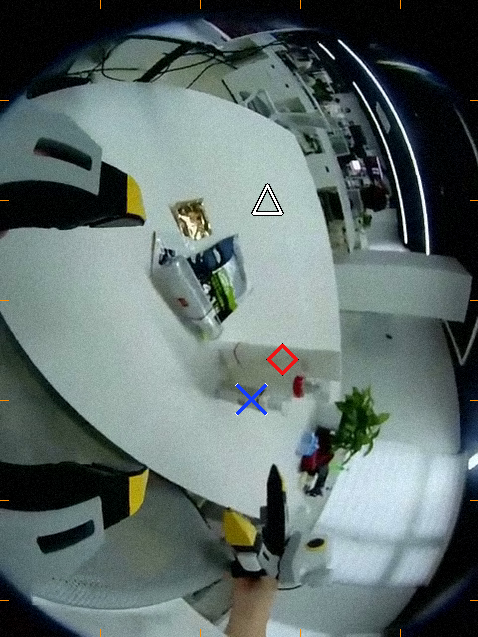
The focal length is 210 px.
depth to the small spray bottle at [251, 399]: 30 cm
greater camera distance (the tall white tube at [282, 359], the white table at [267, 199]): the white table
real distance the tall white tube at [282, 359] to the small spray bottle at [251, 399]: 8 cm
